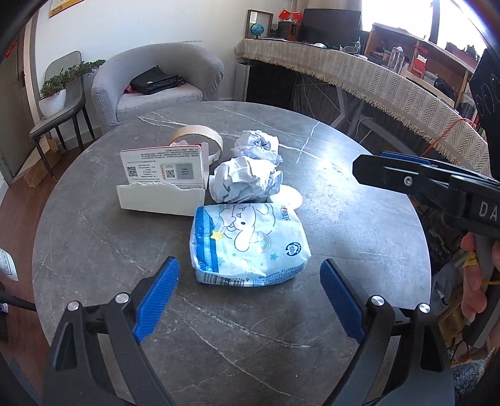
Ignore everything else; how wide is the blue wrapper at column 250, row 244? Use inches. 3.0 in
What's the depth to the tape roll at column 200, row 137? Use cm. 16.7 cm
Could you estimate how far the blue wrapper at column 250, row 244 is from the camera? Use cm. 12.7 cm
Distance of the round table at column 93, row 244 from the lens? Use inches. 4.7 in
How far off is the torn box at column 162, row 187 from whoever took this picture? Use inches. 5.1 in
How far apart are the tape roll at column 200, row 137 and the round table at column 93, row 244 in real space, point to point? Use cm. 13.6 cm
